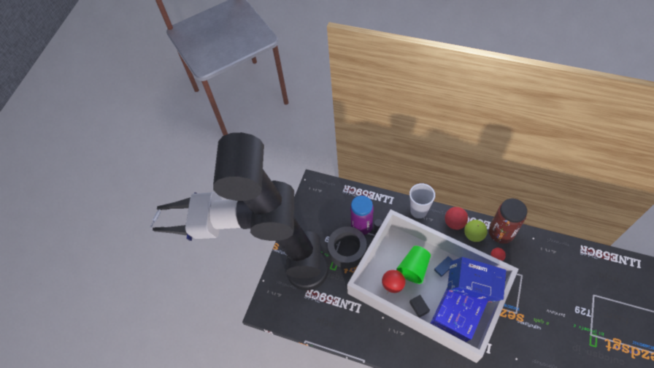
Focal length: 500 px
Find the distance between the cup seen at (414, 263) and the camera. 1.36 meters.
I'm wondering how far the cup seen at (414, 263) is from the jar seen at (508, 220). 0.28 meters.
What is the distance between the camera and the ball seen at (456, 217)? 1.44 meters.
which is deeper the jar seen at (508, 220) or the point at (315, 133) The point at (315, 133).
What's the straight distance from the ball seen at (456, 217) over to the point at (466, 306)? 0.26 meters.
